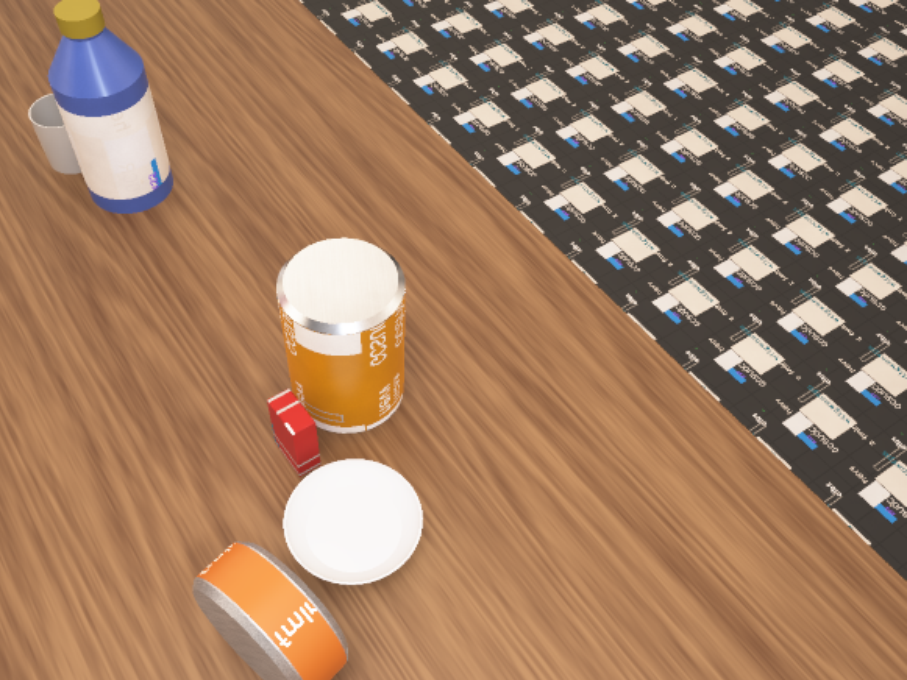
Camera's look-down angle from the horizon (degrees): 51
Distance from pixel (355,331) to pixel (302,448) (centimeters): 9
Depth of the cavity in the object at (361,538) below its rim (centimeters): 1
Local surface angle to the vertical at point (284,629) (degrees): 60
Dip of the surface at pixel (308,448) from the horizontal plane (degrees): 90
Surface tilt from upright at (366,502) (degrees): 90
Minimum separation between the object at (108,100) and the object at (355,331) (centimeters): 20
